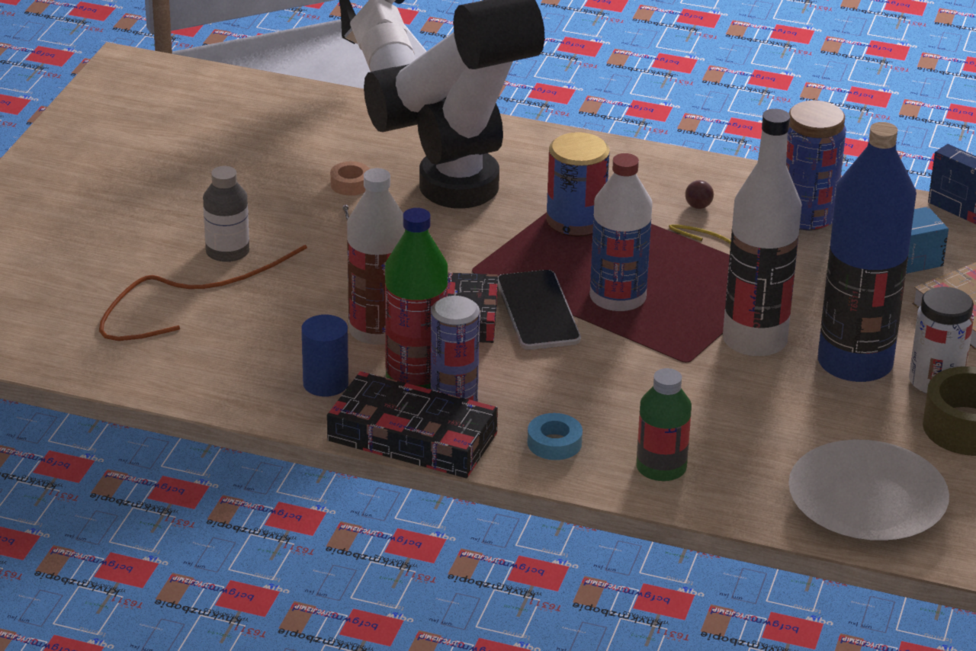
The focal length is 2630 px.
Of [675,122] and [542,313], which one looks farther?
[675,122]

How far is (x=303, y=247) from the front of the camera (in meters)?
3.206

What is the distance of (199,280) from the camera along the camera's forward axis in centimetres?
315.2

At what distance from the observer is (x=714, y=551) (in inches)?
110.02

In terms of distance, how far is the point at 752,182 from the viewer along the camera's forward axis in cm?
293.9

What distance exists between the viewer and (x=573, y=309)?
3.114 metres

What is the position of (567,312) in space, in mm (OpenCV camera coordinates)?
(94, -16, 3096)

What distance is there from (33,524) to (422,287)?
1.351 meters

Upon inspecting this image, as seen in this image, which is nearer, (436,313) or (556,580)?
(436,313)

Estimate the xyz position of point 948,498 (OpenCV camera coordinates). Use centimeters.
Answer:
(49.2, 18.4, 280.6)

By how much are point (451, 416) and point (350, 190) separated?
0.522m

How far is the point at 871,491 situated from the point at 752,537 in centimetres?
15.3

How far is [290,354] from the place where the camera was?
9.950ft

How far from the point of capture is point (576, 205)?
3211 millimetres

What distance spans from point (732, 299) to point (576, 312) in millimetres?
197

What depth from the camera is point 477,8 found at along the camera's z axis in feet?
10.015
